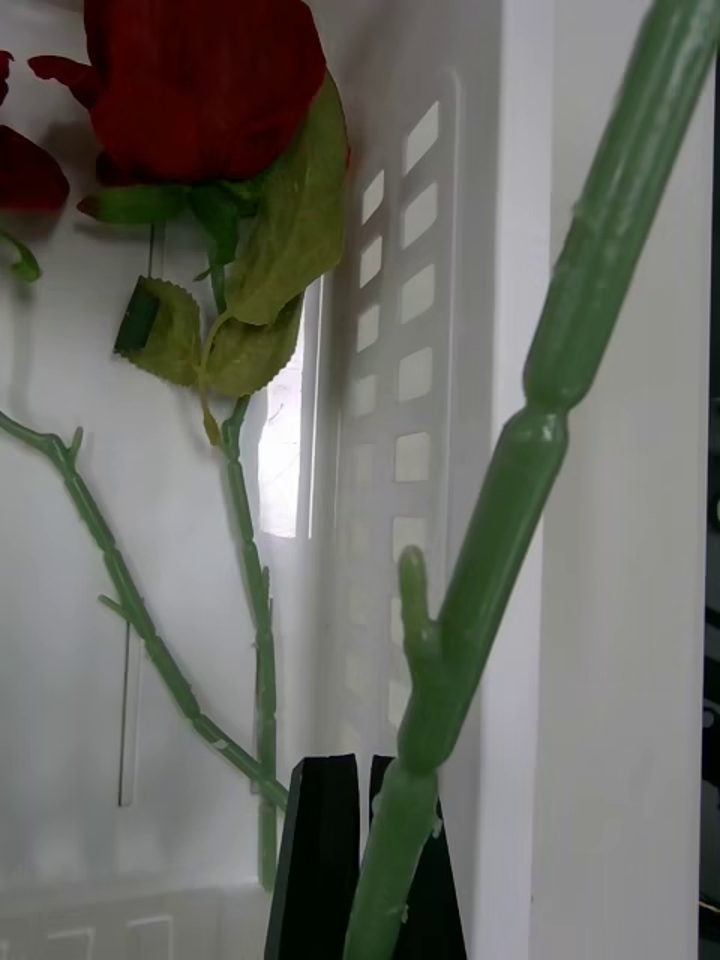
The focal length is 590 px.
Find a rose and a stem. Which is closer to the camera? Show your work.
Rose: pixel (156, 92), depth ≈ 16.3 cm
Stem: pixel (131, 605), depth ≈ 21.0 cm
Comparison: 16.3 < 21.0
Closer to the camera: rose
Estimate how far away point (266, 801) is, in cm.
22.2
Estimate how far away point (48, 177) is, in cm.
18.6
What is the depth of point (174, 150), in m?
0.17
